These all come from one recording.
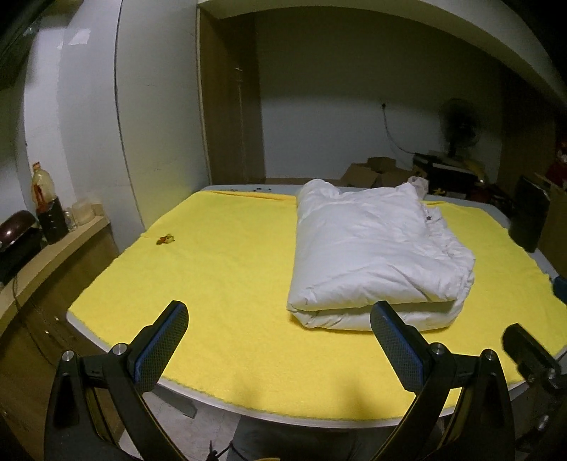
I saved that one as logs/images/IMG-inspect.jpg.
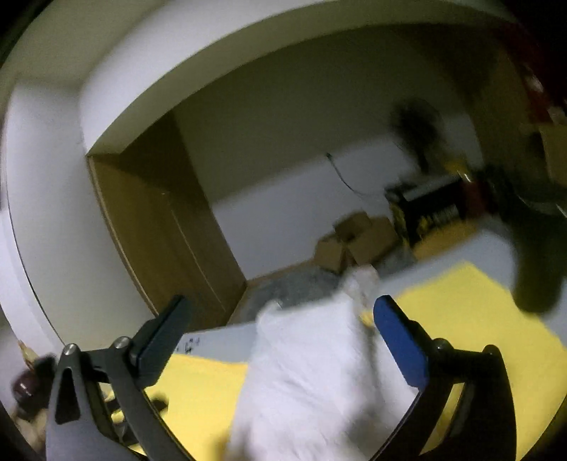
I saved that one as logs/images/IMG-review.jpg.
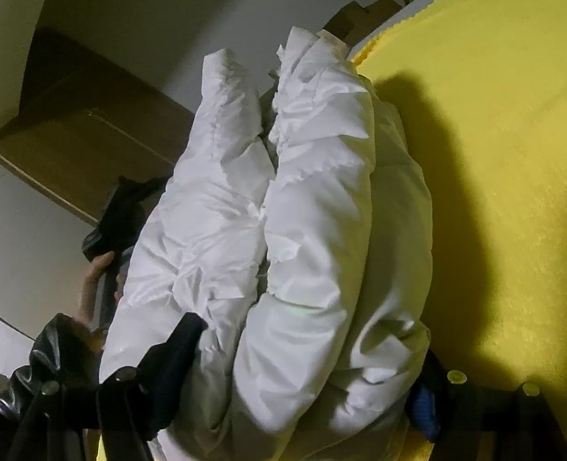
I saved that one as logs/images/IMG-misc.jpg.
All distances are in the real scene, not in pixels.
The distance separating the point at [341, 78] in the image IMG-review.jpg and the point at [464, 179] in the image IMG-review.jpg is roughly 1272 mm.
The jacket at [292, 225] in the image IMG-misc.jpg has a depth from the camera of 82 mm.
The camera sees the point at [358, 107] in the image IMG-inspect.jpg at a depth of 1608 mm.
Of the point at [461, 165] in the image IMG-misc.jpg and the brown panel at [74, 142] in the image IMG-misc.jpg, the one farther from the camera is the brown panel at [74, 142] in the image IMG-misc.jpg.
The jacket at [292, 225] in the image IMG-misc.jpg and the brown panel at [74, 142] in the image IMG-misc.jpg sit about 1436 mm from each other.
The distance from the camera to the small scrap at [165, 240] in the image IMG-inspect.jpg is 517 mm.
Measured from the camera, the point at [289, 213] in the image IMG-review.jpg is 1859 mm away.
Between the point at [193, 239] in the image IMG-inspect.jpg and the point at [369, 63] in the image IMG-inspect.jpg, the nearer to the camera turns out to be the point at [193, 239] in the image IMG-inspect.jpg.
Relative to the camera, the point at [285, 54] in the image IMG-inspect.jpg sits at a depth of 1448 mm.
